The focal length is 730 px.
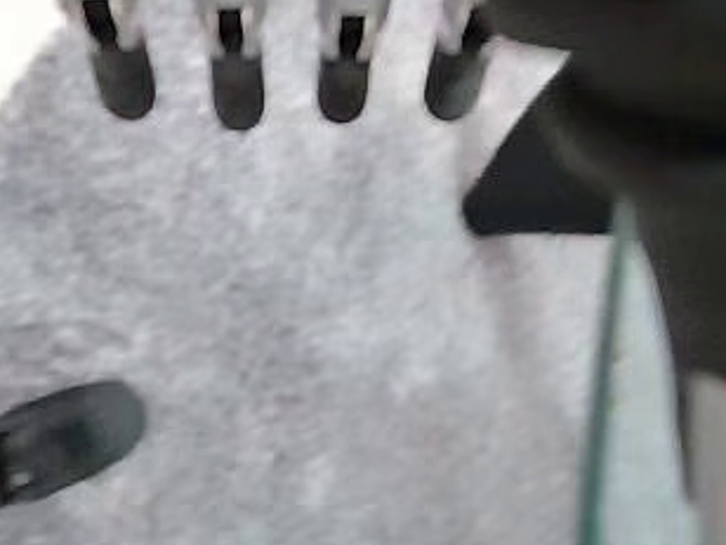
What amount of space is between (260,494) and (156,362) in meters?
0.137

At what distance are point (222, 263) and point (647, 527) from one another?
0.419m

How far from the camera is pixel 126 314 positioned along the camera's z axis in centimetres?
57.3

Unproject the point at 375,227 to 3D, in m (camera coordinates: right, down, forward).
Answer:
(0.010, -0.042, 0.669)

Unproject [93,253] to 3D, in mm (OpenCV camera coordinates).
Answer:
(-223, -16, 575)

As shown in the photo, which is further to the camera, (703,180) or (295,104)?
(295,104)

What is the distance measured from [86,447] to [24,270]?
0.152 meters

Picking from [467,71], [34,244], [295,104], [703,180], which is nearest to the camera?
[703,180]

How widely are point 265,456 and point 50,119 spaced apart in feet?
1.095

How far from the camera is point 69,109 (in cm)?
59.1

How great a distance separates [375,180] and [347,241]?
0.068 m

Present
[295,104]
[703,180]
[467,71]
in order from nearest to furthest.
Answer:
[703,180] < [467,71] < [295,104]

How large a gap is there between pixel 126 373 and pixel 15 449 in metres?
0.103

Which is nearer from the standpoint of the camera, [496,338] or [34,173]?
[34,173]

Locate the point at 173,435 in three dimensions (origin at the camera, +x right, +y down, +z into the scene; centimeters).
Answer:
(-15.3, 13.1, 56.5)

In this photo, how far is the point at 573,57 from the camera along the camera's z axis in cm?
6.3

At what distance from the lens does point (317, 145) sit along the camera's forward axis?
26.19 inches

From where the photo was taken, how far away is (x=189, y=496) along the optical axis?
1.839 ft

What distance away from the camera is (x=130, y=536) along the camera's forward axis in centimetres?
54.0

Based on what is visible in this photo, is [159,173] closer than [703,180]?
No

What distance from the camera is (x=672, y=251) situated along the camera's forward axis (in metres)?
0.062

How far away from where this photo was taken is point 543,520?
67.3cm

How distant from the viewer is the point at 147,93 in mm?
164
